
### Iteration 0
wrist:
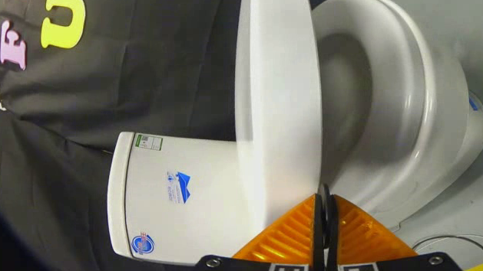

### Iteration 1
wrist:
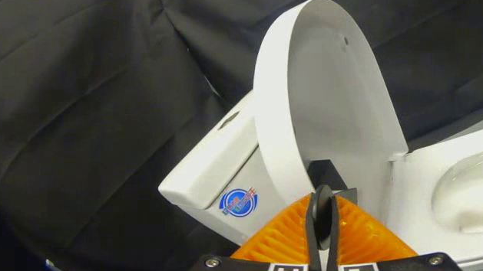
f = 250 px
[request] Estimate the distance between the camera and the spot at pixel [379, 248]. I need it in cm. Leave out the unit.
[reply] 8.6
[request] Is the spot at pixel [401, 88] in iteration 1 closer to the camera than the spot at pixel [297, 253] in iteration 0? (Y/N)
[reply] N.
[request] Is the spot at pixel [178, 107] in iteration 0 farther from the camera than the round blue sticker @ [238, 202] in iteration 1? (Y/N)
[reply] Y.
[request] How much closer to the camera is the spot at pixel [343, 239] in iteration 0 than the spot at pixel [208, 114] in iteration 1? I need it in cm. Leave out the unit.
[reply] 97.8
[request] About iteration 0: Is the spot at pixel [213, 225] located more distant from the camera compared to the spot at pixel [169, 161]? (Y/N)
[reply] N.
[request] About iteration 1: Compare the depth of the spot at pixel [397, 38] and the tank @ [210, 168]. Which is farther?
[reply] spot at pixel [397, 38]
